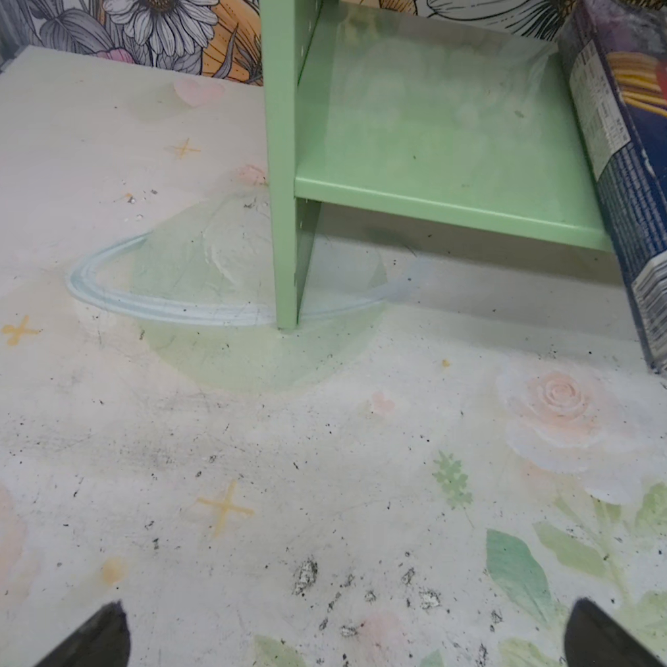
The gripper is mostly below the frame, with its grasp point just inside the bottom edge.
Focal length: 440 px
[request] My fingers vs the white label at 605,133: how far apart, left to right?
A. 5.2 inches to the right
B. 5.2 inches to the left
[reply] A
[request] how far forward along the approach axis is the white label at 605,133 relative to the finger tips
A. 14.6 inches
B. 7.9 inches
C. 27.2 inches
[reply] B
[request] Operator here: in the gripper camera, should I jog up or down to aim at the white label at 605,133?
A. down
B. up
[reply] B
